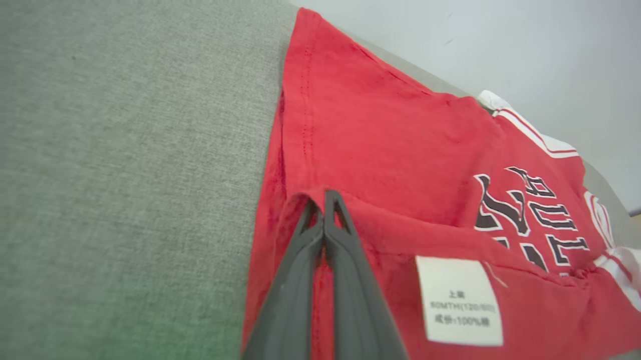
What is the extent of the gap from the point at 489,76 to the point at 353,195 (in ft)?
1.680

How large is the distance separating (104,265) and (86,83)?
3.33 inches

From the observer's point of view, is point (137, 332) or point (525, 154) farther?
point (525, 154)

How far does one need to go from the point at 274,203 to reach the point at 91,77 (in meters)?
0.105

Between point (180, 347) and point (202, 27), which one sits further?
point (202, 27)

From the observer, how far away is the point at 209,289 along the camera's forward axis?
0.293ft

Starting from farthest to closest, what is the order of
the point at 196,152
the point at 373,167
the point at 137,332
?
1. the point at 373,167
2. the point at 196,152
3. the point at 137,332

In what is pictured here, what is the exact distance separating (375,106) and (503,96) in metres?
0.495

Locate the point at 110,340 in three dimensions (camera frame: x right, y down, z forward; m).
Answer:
(-0.066, 0.053, 0.072)

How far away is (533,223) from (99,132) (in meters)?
0.293

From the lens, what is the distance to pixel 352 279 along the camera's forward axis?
0.210 ft

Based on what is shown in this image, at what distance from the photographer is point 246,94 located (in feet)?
0.464

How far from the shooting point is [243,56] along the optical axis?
6.21 inches

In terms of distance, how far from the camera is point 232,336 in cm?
8.6

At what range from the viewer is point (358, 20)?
15.80 inches

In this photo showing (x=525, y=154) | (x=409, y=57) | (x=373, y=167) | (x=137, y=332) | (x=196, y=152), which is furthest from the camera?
(x=409, y=57)

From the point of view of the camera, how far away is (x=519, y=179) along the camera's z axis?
0.710 feet

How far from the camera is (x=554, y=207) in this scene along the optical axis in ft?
0.733

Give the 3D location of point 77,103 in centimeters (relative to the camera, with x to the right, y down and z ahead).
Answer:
(-10.6, -3.1, 10.1)

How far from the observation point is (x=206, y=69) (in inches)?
5.47

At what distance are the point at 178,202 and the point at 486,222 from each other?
185 mm

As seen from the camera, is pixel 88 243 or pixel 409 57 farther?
pixel 409 57

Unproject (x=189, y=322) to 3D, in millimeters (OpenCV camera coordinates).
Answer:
(-45, 52, 83)
